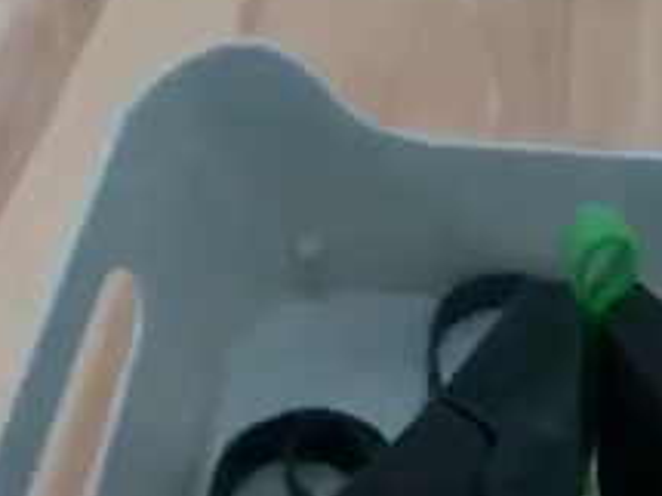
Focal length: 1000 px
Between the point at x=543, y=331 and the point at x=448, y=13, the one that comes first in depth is the point at x=543, y=331.
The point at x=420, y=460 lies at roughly 7 cm from the camera.
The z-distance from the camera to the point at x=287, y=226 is 22 cm.
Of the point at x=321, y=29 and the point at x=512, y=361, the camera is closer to the point at x=512, y=361.
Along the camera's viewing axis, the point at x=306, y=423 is 21 cm out.
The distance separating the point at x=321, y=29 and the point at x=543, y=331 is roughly 22 cm.
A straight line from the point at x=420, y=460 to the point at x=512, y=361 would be 2 cm long.
